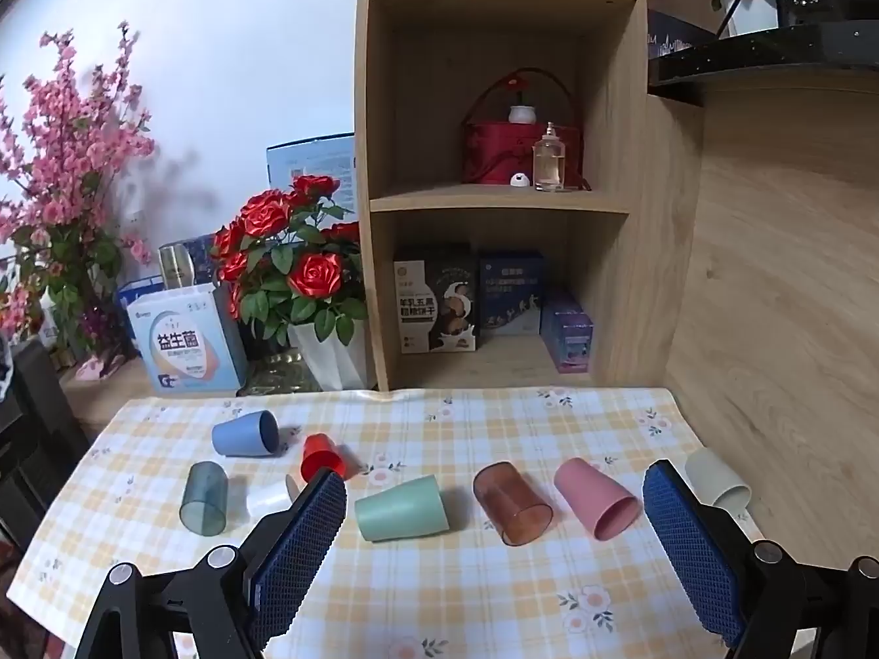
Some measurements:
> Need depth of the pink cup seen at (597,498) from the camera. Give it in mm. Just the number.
463
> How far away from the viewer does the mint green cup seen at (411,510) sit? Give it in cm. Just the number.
44.9
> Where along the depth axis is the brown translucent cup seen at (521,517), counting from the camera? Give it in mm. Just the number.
485
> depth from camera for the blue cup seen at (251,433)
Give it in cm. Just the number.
54.6
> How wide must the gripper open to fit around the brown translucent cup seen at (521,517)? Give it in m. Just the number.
0.062
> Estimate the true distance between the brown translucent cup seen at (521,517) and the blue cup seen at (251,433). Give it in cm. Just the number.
42.2
